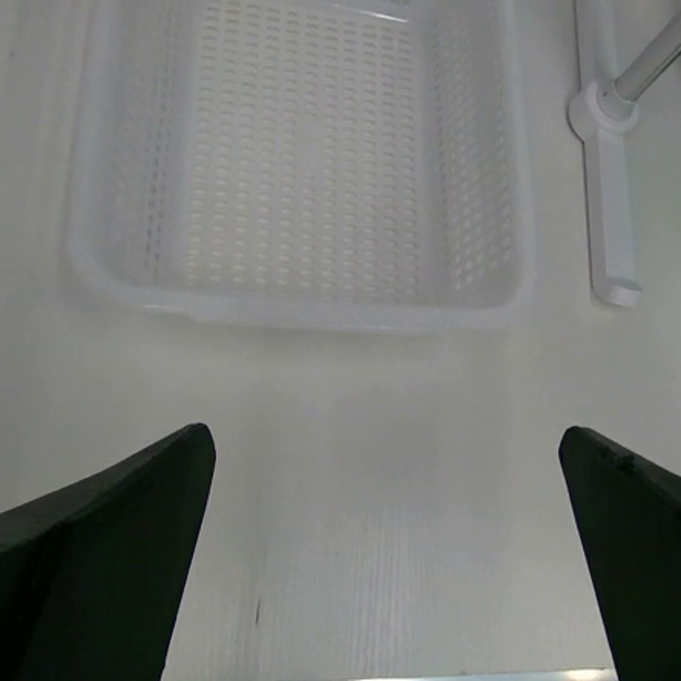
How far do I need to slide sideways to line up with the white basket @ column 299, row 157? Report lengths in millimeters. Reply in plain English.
It comes to 76 mm to the left.
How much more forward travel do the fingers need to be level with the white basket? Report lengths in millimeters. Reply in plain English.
Still 331 mm.
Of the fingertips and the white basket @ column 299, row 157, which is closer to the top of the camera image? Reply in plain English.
The white basket @ column 299, row 157 is closer to the top edge than the fingertips.
